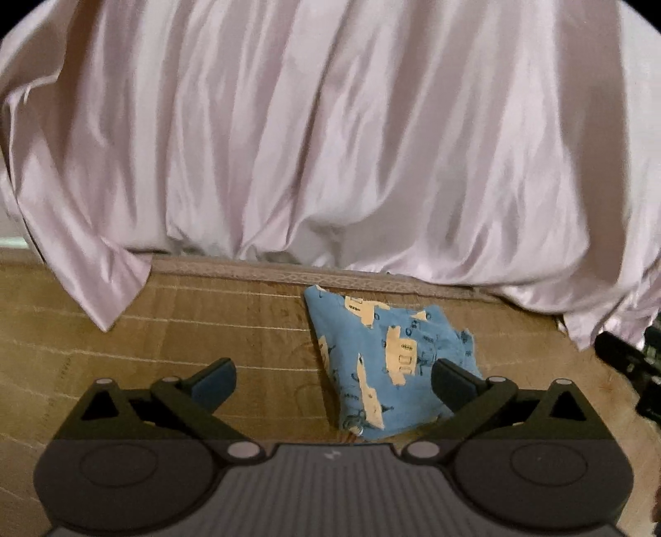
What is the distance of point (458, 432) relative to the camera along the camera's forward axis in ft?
0.210

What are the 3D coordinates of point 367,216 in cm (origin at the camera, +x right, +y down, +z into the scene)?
(4.3, -9.5, 43.5)

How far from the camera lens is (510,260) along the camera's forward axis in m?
0.491

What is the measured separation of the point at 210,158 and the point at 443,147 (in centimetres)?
33.5

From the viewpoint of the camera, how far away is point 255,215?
1.460 feet

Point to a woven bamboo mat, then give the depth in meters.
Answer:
[186,330], 0.317 meters

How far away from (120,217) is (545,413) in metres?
0.467

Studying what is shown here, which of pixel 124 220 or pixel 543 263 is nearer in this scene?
pixel 124 220

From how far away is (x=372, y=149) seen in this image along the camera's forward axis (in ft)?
1.238

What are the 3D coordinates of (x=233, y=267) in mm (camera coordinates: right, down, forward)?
(-152, -23, 435)

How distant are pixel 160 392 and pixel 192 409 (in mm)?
16

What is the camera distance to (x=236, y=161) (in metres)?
0.403

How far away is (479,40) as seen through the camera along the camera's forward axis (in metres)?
0.295

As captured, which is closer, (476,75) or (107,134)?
(107,134)

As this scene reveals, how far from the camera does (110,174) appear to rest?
0.309 metres

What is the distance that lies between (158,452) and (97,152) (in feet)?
1.405

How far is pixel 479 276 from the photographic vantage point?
51.7 centimetres

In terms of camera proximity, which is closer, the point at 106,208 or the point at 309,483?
the point at 309,483
